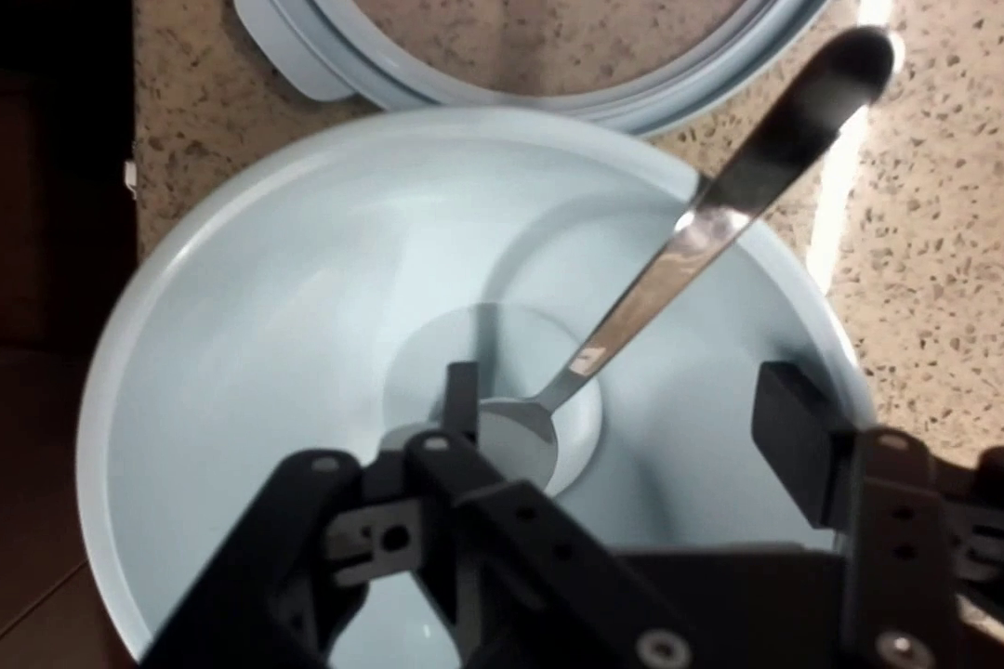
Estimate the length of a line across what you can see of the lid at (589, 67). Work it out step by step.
True size ≈ 14.3 cm
Edge pixels: (277, 67), (763, 67)
Size in pixels = 763 − 277 = 486 px
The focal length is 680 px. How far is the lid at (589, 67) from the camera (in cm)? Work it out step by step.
Depth = focal length × true size / size in pixels = 680 × 14.3 / 486 = 20.0 cm
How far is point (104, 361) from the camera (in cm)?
15.2
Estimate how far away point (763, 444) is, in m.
0.165
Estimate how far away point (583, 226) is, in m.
0.179
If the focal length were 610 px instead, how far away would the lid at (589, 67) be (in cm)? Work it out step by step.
Depth = focal length × true size / size in pixels = 610 × 14.3 / 486 = 17.9 cm
